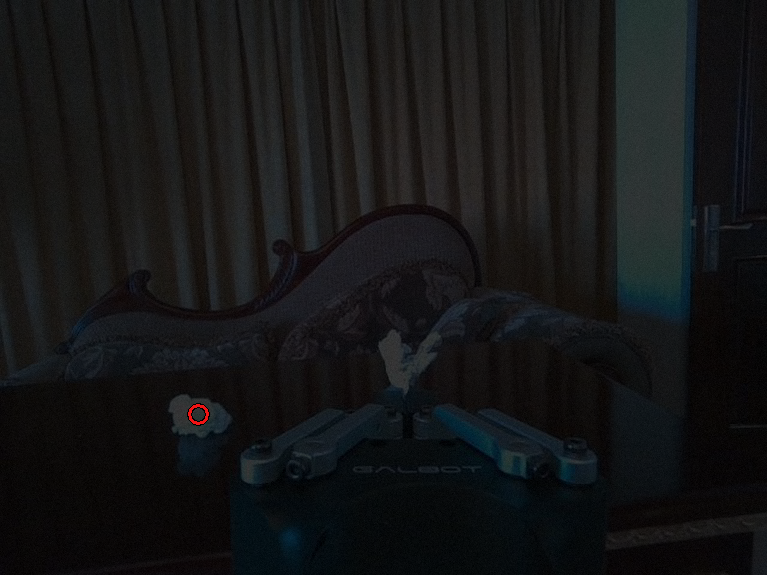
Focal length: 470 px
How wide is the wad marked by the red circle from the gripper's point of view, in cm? I'd say 3.9 cm.
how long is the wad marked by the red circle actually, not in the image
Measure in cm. Around 6.4 cm, longest side.
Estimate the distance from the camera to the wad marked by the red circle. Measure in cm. Its depth is about 48.8 cm.
